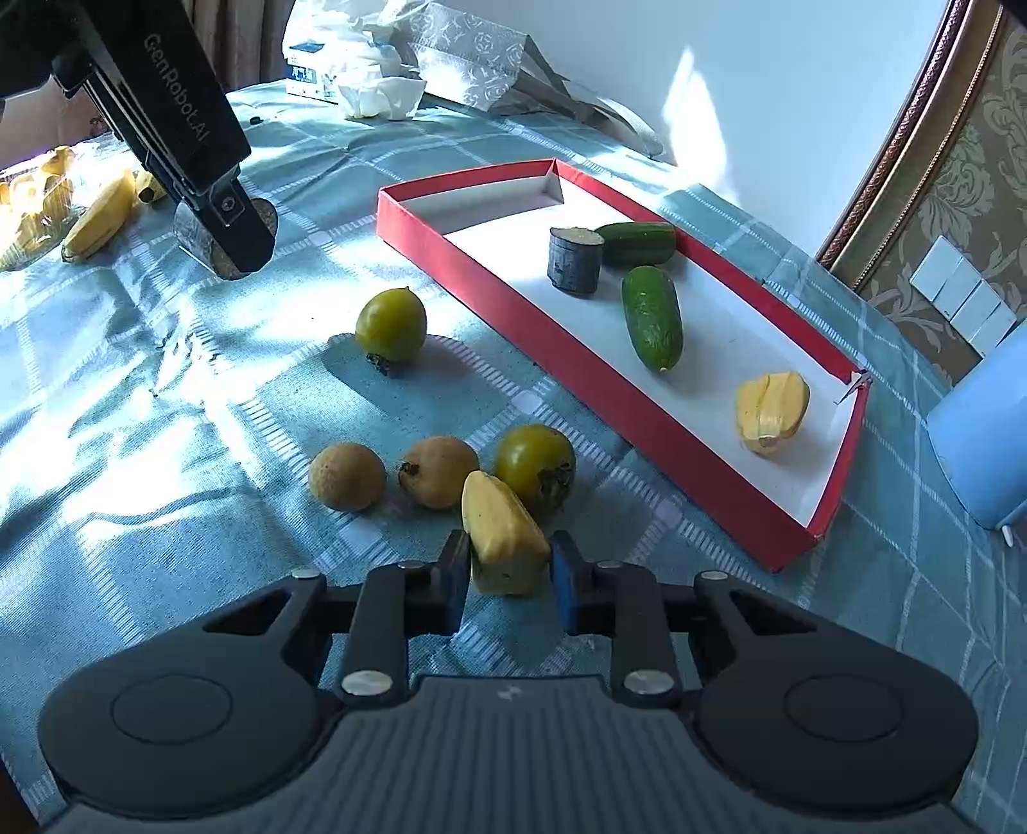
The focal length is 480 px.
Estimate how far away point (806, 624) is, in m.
0.065
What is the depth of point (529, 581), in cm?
13.6
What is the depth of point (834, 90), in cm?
42.9
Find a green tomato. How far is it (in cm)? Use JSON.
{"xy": [536, 461], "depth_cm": 18.1}
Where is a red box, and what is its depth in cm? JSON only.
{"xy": [475, 229], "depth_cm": 32.1}
